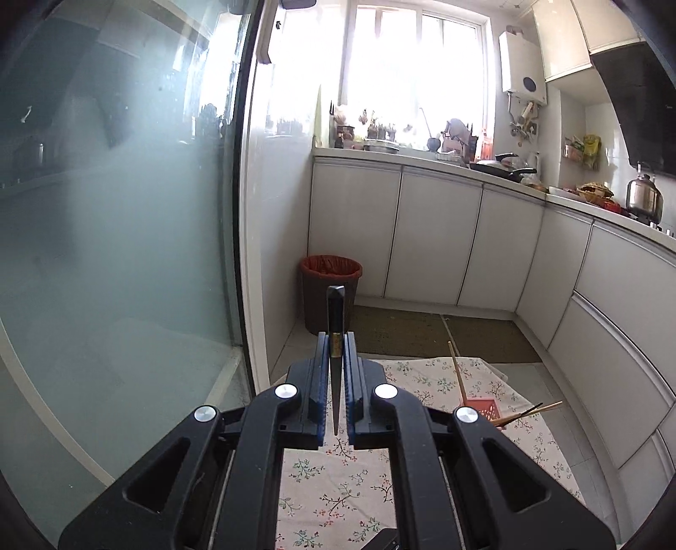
**Question:** In three-dimensional space, how far apart are the surface at column 354, row 290 and the surface at column 236, row 340 in cm? Format: JSON
**Answer:** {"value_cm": 78.3}

**Question:** What's farther from the viewpoint: the surface at column 365, row 464 or the surface at column 283, row 328? Format: JSON
**Answer:** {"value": "surface at column 283, row 328"}

**Question:** Range to the surface at column 539, row 422 in cm? Format: JSON
**Answer:** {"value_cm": 39.9}

**Question:** What is the direct line distance between the surface at column 539, row 422 and the surface at column 365, row 464 in cm? Format: JSON
**Answer:** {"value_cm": 42.6}

